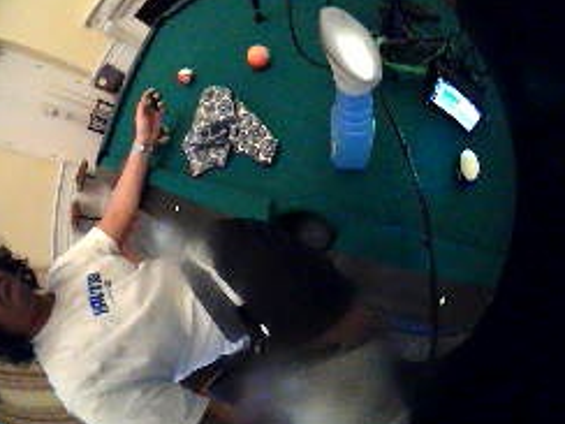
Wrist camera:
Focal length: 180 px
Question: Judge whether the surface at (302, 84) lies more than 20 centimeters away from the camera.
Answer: Yes

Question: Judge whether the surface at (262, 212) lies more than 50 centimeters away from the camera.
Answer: No

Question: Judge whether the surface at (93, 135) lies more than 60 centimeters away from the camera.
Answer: Yes

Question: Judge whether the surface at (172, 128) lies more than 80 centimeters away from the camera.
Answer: No

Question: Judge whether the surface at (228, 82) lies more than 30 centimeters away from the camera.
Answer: Yes

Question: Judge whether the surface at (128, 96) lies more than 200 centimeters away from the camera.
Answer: No

